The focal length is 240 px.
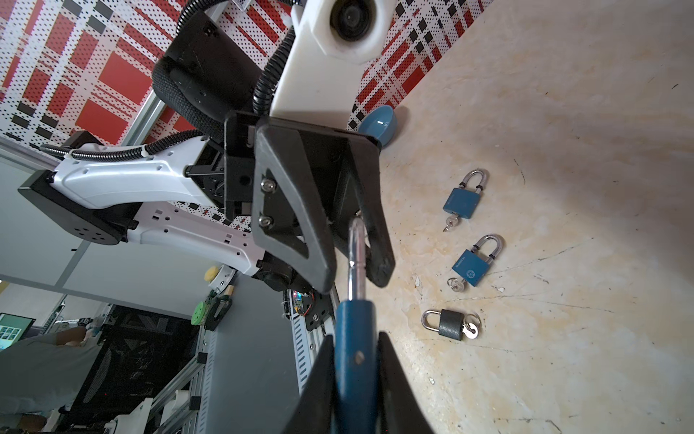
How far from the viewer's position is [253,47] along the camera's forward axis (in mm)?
545

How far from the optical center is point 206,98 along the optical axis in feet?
0.571

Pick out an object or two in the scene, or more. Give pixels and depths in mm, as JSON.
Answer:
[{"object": "blue padlock", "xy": [354, 375], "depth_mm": 68}, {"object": "steel shackle", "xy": [356, 244], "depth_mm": 90}]

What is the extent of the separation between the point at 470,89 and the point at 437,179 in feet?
0.667

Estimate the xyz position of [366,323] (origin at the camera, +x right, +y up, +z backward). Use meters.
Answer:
(0.005, -0.032, -0.075)

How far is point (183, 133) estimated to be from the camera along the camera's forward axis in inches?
11.12

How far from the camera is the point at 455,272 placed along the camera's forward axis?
357 mm

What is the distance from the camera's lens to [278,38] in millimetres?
549

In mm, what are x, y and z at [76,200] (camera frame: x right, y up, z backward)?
(-328, 13, -289)

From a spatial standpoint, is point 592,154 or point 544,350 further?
point 592,154

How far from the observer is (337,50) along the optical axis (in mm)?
113

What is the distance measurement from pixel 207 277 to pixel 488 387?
841mm

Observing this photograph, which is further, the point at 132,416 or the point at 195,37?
the point at 132,416

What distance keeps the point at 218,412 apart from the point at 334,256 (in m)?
0.719

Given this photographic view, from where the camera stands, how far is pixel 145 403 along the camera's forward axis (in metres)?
0.778

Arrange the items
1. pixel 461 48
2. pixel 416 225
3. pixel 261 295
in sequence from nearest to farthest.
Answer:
pixel 416 225 < pixel 461 48 < pixel 261 295

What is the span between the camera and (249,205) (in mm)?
159

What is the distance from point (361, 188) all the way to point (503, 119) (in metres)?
0.411
